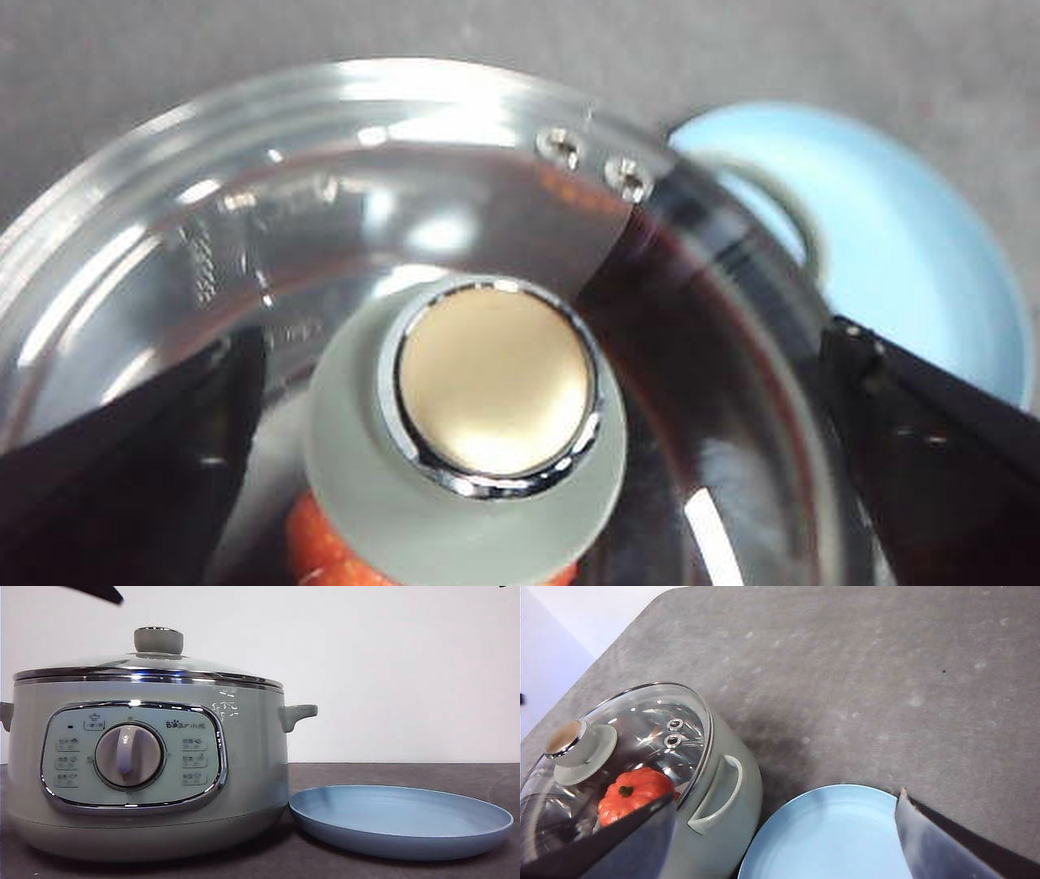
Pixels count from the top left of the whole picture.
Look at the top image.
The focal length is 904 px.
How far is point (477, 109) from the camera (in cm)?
28.9
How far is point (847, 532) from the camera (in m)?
0.246
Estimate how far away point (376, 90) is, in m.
0.281
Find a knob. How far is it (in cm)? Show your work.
Pixel: (492, 384)
Edge pixels: (305, 459), (623, 416)
Size in pixels = √((623 - 305)² + (459 - 416)²) = 321 px
Physical size ≈ 7.0 cm
Distance = focal length · physical size / size in pixels = 904 · 7.0 / 321 = 19.7 cm
